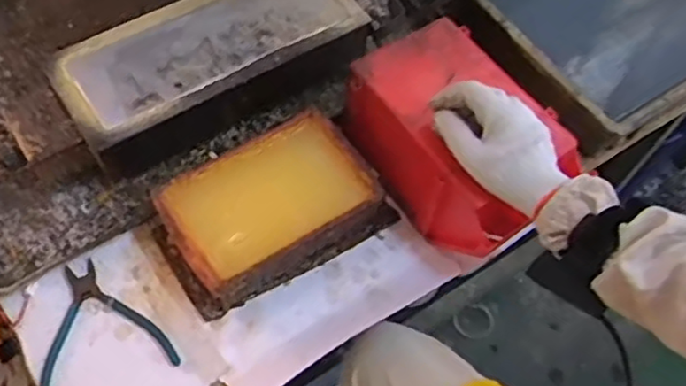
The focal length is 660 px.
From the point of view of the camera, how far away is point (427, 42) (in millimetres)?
710

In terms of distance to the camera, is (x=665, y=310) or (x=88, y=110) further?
(x=88, y=110)

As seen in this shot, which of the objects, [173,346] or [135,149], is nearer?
[173,346]

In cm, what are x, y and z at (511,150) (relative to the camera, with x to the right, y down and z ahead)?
(14.3, -3.6, 56.2)

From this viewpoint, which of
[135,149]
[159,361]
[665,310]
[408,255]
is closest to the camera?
[665,310]

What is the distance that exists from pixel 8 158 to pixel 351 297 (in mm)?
380

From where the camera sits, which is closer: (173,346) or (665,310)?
(665,310)

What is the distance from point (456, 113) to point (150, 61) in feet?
1.086

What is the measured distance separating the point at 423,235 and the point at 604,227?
21.4cm

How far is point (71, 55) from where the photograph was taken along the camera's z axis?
0.696m

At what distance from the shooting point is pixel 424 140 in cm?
64.3

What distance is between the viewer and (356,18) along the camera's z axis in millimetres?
760

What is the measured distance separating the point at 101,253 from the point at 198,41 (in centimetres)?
25.0

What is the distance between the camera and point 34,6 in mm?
854

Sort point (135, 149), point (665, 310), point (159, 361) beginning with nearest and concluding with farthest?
point (665, 310) < point (159, 361) < point (135, 149)

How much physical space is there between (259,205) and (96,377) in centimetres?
22.5

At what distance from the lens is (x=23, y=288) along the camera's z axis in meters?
0.651

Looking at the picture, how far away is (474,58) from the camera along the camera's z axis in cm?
69.7

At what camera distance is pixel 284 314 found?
0.659 meters

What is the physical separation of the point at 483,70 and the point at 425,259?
0.686 ft

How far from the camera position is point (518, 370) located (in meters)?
1.575

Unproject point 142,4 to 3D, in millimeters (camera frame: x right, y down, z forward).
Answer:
(-255, -238, 833)

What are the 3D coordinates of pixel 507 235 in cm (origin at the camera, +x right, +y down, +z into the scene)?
(15.8, 4.1, 63.7)
